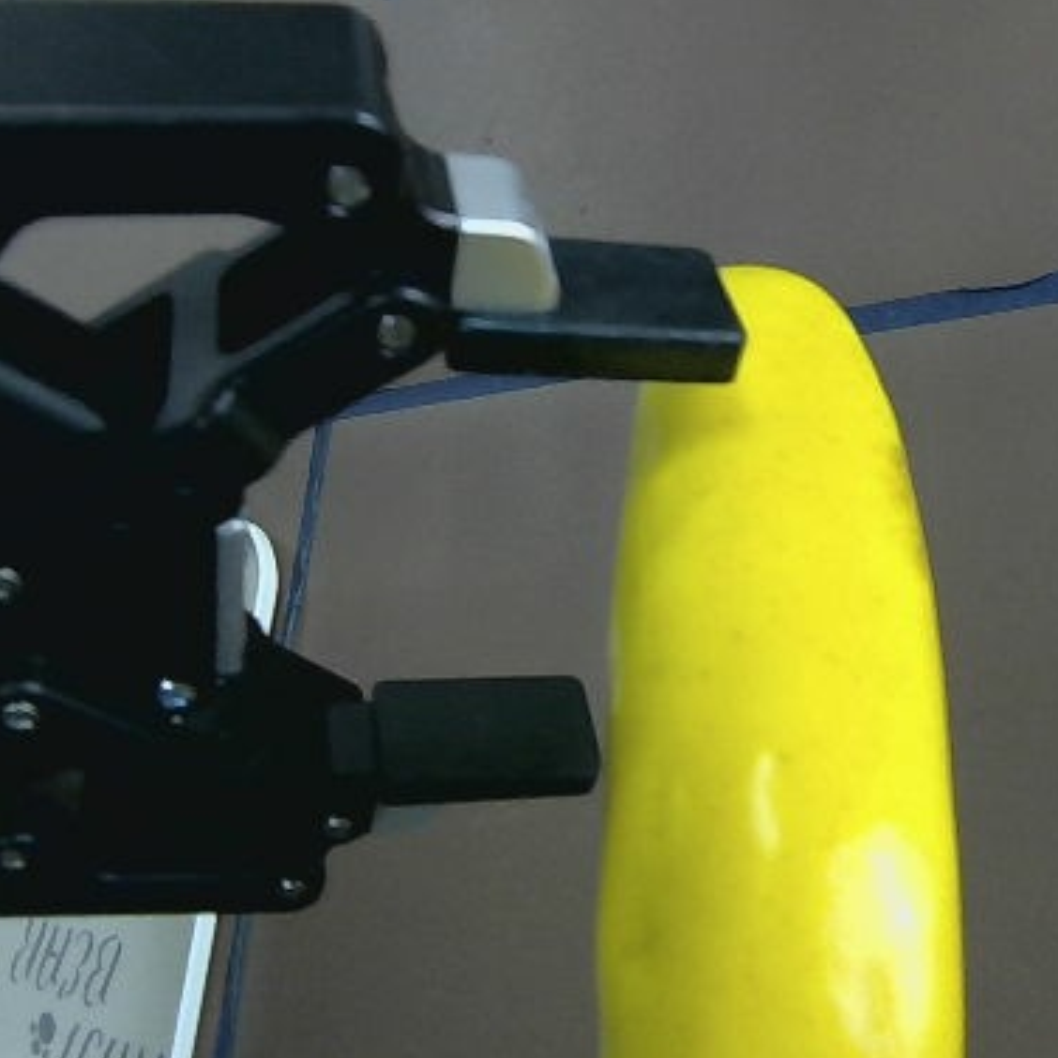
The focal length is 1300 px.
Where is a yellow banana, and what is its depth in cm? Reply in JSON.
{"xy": [778, 901], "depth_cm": 12.4}
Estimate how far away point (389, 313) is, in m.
0.155
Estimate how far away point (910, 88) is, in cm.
42.3
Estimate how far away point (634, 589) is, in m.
0.154
